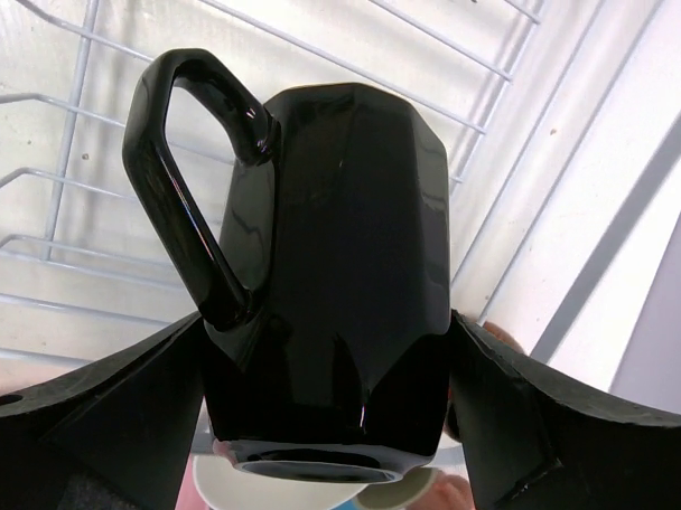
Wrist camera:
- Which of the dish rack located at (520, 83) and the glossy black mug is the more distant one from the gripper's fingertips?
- The dish rack.
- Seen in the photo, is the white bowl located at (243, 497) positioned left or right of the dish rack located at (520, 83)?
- Left.
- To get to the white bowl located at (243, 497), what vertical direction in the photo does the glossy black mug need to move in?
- Down.
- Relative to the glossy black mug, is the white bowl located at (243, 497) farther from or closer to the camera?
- Farther.
